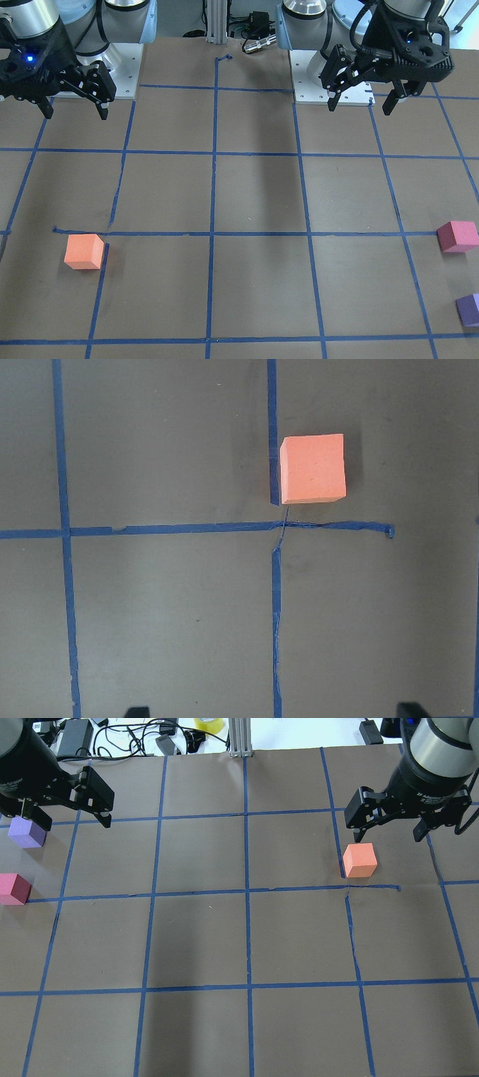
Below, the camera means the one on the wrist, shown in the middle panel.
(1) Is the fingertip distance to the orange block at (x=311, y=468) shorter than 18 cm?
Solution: no
